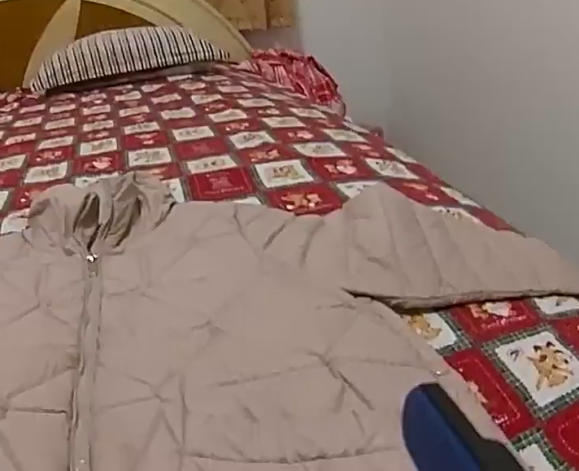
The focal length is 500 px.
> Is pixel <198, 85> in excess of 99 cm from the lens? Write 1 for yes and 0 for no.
1
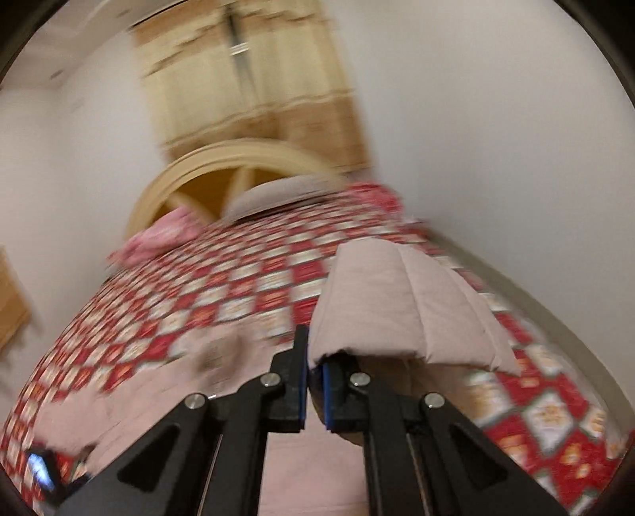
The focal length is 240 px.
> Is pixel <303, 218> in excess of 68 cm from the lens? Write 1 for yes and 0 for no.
1
